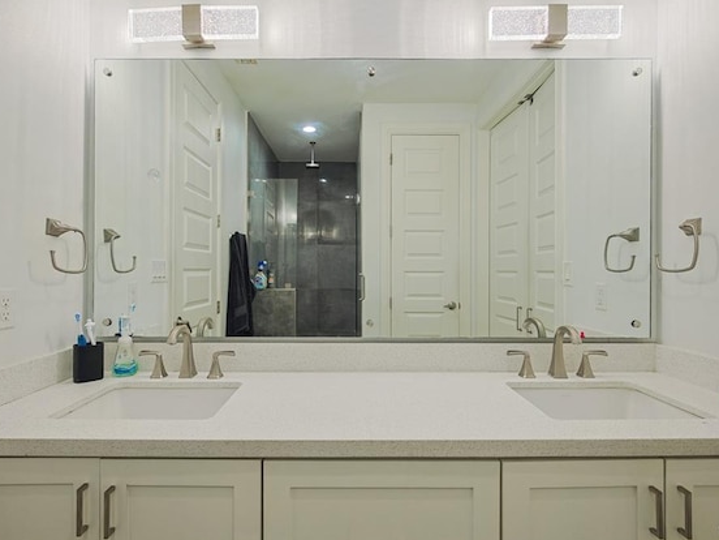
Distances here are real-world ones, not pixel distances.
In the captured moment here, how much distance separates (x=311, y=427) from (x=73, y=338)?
3.30ft

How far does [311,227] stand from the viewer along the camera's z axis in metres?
1.59

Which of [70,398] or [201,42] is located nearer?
[70,398]

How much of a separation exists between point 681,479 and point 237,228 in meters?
1.49

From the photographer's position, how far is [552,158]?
1.56 meters

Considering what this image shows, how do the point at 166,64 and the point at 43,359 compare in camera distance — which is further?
the point at 166,64

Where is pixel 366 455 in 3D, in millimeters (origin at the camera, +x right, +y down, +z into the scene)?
(17, 405, 942)

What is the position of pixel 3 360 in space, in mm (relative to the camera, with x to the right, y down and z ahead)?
(-962, 245, 1207)

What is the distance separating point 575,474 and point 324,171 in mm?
1220

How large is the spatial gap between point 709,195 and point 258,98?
60.7 inches

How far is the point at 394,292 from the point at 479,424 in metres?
0.68

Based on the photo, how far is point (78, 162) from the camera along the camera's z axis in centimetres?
154

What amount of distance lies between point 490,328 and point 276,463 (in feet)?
3.03

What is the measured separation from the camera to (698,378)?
130cm

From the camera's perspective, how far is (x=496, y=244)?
159 centimetres

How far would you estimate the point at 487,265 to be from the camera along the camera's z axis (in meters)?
1.59

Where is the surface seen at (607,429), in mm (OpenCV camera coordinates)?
(568, 365, 964)

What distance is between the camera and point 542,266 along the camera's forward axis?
156 cm

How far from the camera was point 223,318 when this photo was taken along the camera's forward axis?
160 centimetres

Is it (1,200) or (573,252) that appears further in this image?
(573,252)

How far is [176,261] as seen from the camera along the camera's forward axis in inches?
63.6
